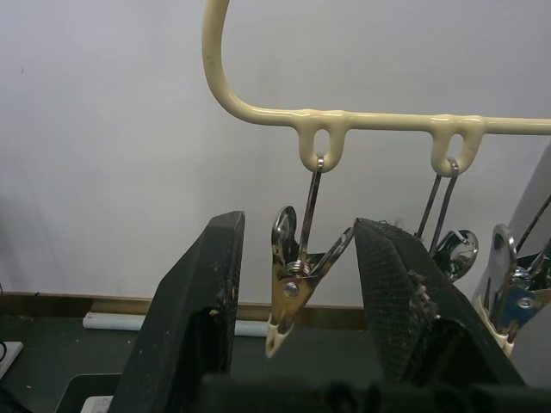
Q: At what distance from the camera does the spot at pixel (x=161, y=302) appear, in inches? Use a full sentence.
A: The z-distance from the camera to the spot at pixel (x=161, y=302) is 2.6 inches.
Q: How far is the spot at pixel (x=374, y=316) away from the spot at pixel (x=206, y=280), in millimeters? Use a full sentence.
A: The spot at pixel (x=206, y=280) lies at a distance from the spot at pixel (x=374, y=316) of about 46 millimeters.
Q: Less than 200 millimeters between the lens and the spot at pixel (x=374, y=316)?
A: Yes.
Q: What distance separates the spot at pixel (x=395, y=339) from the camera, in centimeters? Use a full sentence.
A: From the viewpoint of this photo, the spot at pixel (x=395, y=339) is 7.3 centimeters away.
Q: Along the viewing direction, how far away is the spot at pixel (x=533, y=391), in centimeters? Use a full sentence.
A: Relative to the camera, the spot at pixel (x=533, y=391) sits at a depth of 4.6 centimeters.
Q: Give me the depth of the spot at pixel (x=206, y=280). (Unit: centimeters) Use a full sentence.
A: Looking through the camera, the spot at pixel (x=206, y=280) is about 6.7 centimeters away.
